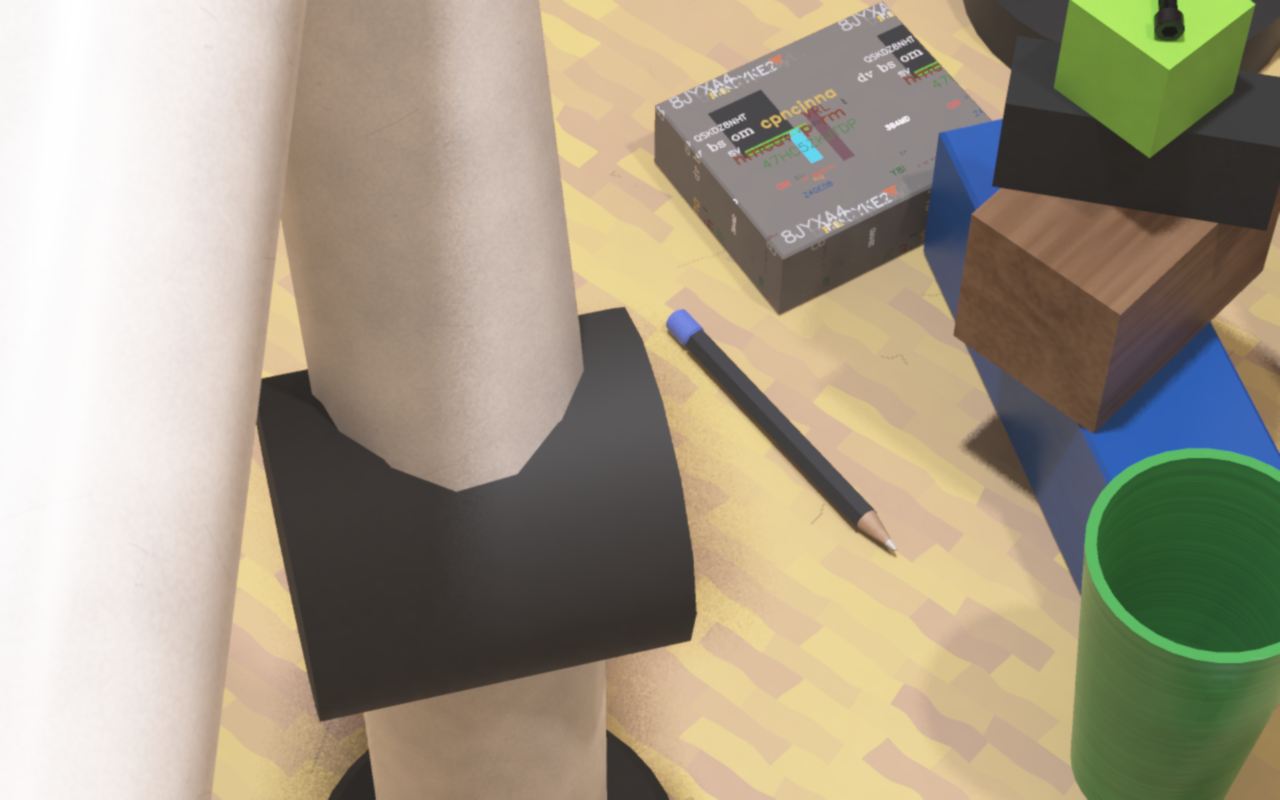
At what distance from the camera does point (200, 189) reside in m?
0.40

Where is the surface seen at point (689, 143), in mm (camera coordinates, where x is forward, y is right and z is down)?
(919, 16, -82)

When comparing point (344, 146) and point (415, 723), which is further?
point (415, 723)

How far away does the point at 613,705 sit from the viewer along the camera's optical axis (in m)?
0.83

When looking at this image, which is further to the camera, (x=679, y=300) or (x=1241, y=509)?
(x=679, y=300)

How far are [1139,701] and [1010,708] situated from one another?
3.51 inches

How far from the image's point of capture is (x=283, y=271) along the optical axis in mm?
925

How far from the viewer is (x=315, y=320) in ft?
1.93

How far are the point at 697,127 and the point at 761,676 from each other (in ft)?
0.62

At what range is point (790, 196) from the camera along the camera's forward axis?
0.91 metres

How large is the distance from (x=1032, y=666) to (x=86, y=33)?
0.50 metres

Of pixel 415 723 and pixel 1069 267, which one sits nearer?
pixel 415 723

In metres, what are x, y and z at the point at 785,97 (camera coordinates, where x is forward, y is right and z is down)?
(0.931, 0.047, -0.098)

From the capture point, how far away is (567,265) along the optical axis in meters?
0.59

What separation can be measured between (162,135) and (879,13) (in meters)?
0.58

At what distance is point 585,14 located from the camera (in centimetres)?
99.2

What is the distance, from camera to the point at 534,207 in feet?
1.89
